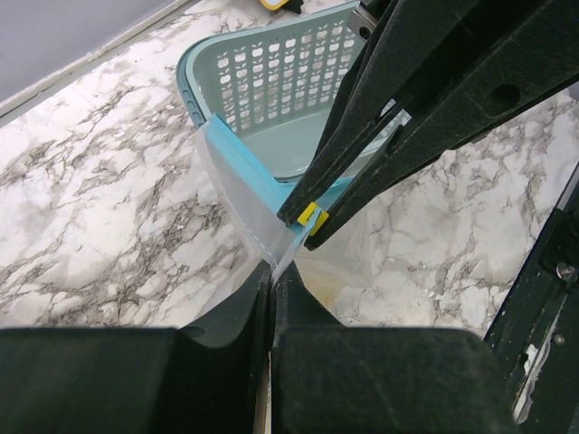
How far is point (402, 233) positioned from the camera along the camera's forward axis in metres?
0.501

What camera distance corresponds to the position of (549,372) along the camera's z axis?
440 mm

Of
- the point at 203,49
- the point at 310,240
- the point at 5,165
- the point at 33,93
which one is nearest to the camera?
the point at 310,240

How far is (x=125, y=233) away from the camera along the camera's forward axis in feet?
1.520

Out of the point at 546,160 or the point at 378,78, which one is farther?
the point at 546,160

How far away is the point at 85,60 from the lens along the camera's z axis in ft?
1.893

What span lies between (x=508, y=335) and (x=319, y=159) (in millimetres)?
463

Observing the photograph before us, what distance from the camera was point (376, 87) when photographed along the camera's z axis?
4.21 inches

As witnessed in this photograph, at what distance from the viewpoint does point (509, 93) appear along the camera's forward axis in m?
0.095

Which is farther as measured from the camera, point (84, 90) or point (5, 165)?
point (84, 90)

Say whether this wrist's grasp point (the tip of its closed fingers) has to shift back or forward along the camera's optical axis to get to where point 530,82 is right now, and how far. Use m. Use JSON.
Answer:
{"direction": "back", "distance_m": 0.058}

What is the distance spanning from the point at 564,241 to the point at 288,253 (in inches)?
21.76

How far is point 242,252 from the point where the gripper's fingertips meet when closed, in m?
0.326

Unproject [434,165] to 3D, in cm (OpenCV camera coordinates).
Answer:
(22.2, -8.7, 55.3)

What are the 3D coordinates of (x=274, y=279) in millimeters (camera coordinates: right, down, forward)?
(-6, 19, 117)

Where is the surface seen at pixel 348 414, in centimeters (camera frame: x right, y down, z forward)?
(0.5, 1.6, 2.9)

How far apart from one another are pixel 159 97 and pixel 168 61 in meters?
0.077

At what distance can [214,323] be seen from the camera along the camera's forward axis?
0.080 meters

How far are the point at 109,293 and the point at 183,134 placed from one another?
249 millimetres

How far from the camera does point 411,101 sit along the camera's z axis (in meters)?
0.111

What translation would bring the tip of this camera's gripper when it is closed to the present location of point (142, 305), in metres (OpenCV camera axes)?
(-0.176, 0.083, 0.281)

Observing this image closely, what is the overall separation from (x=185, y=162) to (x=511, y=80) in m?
0.475

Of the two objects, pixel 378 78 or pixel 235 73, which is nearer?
pixel 378 78

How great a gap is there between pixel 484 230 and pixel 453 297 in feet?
0.391

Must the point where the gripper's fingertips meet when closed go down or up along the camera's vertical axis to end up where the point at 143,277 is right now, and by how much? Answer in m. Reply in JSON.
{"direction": "down", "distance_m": 0.051}

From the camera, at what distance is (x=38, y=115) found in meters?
0.523

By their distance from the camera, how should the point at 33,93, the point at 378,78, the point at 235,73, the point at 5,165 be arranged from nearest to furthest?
the point at 378,78, the point at 235,73, the point at 5,165, the point at 33,93
